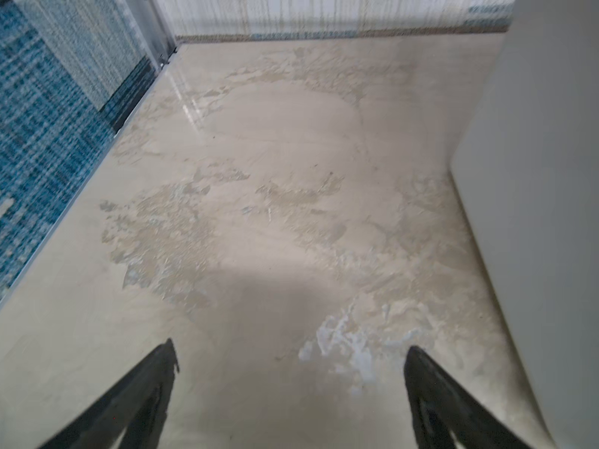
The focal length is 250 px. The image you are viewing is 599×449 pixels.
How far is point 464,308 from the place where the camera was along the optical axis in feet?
0.523

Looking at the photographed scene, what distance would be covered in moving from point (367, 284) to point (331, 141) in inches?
5.10

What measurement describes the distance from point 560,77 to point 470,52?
0.233 metres

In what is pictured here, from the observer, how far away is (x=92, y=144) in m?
0.308

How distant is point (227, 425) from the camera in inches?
5.44

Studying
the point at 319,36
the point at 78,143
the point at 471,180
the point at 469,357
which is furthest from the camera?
the point at 319,36

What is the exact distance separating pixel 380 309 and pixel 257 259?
8.8 cm

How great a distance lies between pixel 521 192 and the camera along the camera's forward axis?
135 millimetres

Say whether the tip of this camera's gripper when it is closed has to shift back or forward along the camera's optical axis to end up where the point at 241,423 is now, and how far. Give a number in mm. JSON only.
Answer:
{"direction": "forward", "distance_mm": 43}

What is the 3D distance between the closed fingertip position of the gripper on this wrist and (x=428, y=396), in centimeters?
4.8

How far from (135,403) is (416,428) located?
0.100 metres

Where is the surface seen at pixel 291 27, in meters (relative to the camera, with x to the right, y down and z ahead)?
(-0.013, -0.267, 0.356)

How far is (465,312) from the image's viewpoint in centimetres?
15.8

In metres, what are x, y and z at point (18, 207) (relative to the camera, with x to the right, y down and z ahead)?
(-0.280, -0.016, 0.237)

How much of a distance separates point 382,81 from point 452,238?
0.606 feet

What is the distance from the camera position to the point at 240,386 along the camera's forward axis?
14.7cm

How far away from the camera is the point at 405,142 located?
0.229 metres

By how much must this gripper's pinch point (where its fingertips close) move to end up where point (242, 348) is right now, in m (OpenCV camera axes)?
(-0.031, 0.023, 0.061)

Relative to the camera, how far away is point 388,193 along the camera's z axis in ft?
0.668

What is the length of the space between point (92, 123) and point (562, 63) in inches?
16.74

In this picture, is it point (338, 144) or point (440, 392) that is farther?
point (338, 144)

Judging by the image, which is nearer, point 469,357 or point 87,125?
point 469,357

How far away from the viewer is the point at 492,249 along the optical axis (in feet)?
0.515

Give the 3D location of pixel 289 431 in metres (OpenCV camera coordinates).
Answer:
(-0.006, 0.102, 0.136)

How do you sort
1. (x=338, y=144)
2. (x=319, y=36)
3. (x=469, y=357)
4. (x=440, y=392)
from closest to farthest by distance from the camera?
(x=440, y=392)
(x=469, y=357)
(x=338, y=144)
(x=319, y=36)

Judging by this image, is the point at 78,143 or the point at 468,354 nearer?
the point at 468,354

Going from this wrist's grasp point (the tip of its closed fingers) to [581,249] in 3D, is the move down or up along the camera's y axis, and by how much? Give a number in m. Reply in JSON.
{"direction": "up", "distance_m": 0.039}
